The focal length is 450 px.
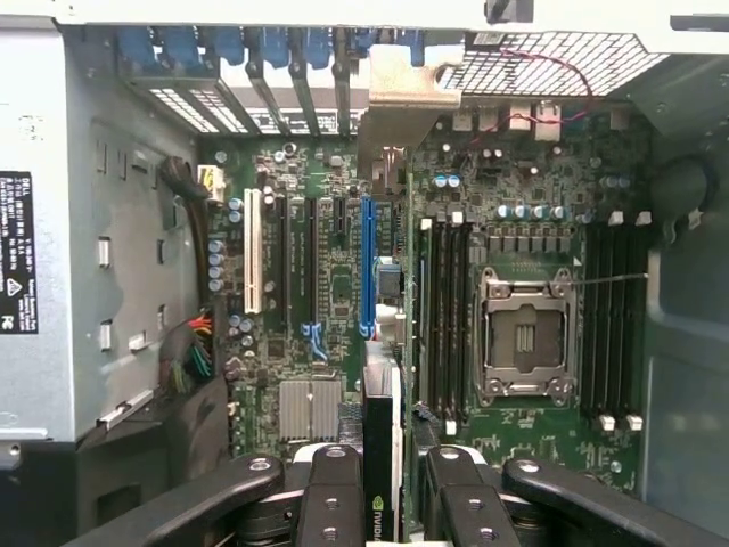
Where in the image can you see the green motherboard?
(309, 296)

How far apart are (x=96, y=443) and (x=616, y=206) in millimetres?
351

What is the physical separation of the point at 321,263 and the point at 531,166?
167 mm

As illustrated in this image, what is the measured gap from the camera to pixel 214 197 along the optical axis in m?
0.300

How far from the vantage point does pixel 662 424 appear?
0.315 metres

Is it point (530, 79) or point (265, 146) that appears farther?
point (265, 146)

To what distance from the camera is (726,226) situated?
26.2cm

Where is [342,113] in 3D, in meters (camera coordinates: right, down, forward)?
(-0.013, -0.099, 0.269)

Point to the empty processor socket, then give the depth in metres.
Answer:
(524, 335), 0.329 metres

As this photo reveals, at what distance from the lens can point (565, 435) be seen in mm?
336

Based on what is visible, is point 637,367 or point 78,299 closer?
point 78,299

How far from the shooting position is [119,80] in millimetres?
212

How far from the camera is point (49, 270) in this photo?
0.581 ft

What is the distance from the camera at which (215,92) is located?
0.758 feet

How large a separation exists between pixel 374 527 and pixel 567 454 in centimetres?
27.3

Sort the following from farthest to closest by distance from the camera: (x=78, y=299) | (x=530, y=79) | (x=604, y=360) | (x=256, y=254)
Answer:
(x=604, y=360), (x=256, y=254), (x=530, y=79), (x=78, y=299)

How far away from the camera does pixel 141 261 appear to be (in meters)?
0.241

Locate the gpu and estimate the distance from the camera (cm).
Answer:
[382,457], 12.2 cm

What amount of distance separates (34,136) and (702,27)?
279 millimetres

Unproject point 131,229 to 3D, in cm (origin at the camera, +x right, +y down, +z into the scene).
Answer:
(-12.0, -2.5, 23.0)
